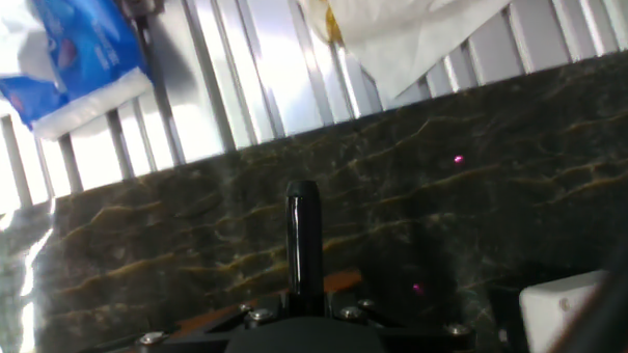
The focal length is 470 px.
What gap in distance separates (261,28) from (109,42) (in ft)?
0.363

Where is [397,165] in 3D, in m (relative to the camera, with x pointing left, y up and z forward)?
(-0.064, 0.008, 0.359)

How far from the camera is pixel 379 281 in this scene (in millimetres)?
354

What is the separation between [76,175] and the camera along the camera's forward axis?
1.176 feet

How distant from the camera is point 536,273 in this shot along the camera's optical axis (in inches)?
13.94

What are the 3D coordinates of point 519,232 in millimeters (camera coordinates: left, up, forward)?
(-155, -42, 356)

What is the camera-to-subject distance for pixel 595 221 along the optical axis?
358 millimetres

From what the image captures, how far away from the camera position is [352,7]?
0.332 metres

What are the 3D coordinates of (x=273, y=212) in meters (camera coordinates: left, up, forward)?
(0.031, -0.027, 0.355)

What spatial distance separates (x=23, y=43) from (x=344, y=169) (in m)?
0.228

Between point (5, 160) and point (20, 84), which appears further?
point (5, 160)

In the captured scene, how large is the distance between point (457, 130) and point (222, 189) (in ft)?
0.607

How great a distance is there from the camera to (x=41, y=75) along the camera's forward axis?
301mm

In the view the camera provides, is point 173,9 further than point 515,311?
Yes

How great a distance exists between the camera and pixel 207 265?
353 mm

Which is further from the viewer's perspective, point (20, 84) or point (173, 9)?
point (173, 9)

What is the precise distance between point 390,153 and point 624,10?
21.9 centimetres

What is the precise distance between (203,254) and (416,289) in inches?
6.37

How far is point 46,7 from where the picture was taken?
31.5cm

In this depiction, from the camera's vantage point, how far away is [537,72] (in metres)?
0.364

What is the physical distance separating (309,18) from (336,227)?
161mm
